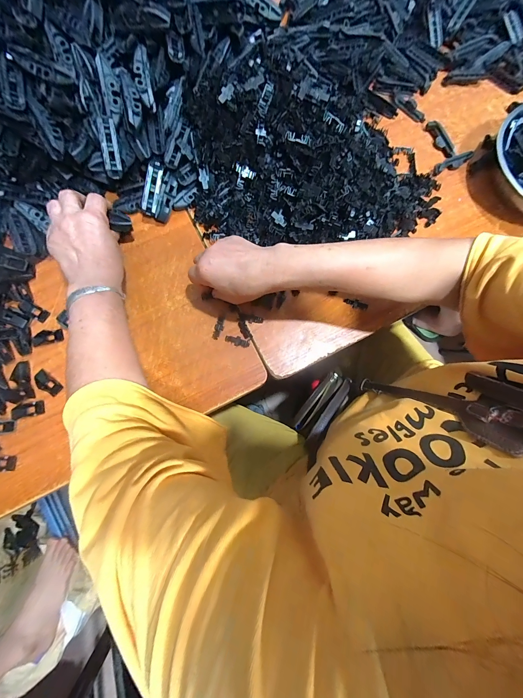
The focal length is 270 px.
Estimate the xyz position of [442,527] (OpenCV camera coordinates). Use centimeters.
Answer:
(11.4, 11.1, 16.8)

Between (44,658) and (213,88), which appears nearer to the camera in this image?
(213,88)

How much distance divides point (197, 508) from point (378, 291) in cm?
27.5

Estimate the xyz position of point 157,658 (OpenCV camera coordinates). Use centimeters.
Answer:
(-4.8, 14.3, 13.0)

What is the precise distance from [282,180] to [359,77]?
0.279m

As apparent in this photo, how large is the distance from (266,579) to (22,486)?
40.3 cm

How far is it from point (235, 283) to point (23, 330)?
0.334m

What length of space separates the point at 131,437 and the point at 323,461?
0.178 m

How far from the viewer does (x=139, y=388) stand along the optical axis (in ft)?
0.931

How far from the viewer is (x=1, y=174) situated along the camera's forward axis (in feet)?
1.315

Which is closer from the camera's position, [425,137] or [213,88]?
[213,88]

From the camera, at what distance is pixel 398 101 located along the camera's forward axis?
1.562ft

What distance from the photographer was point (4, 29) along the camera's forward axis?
0.319m

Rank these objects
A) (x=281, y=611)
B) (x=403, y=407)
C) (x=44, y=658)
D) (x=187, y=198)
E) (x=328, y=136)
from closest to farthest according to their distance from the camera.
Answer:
(x=281, y=611) → (x=403, y=407) → (x=328, y=136) → (x=187, y=198) → (x=44, y=658)

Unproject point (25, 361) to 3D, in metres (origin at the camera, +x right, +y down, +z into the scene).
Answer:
(-0.338, 0.018, 0.404)

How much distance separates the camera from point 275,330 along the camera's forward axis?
0.403 metres

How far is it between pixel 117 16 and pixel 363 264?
1.438 ft

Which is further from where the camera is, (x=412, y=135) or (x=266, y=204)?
(x=412, y=135)

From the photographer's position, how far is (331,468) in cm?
24.8

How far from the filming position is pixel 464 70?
48.3 centimetres

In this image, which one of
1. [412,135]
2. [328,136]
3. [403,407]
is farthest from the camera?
[412,135]

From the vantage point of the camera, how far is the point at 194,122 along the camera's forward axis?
381 millimetres

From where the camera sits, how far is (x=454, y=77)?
0.486 meters
